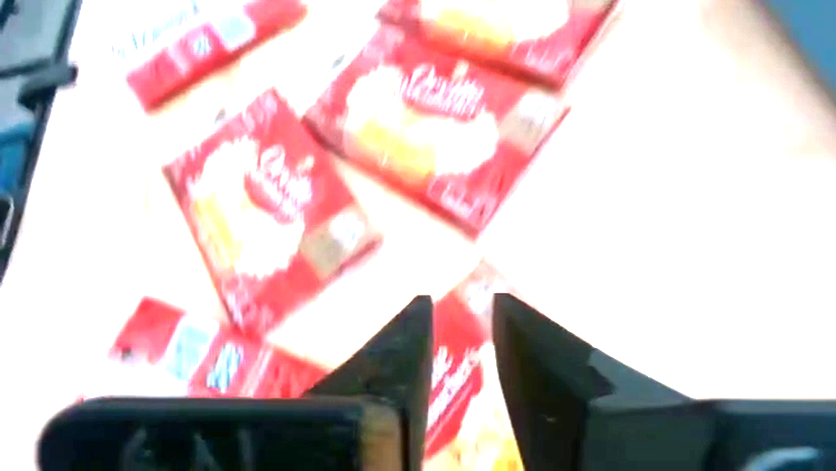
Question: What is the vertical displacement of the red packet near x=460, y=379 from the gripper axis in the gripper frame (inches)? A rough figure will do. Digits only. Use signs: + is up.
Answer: -3

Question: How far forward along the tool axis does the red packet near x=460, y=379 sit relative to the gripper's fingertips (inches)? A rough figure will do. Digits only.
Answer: 3

